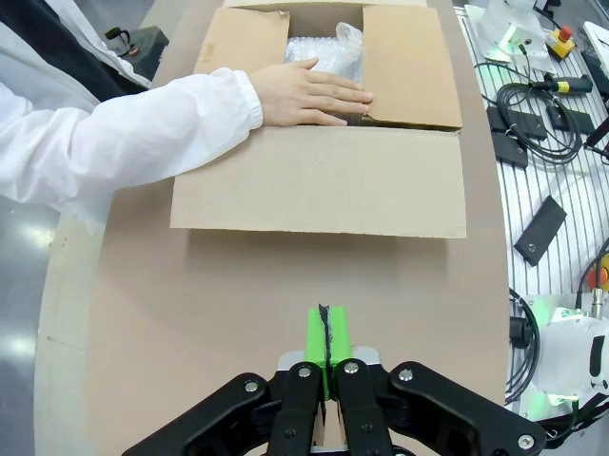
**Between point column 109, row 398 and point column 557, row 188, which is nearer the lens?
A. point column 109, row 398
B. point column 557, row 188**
A. point column 109, row 398

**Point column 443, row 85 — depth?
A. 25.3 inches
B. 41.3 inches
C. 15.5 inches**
C. 15.5 inches

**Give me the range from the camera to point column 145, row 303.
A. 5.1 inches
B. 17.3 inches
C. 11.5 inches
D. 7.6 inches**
B. 17.3 inches

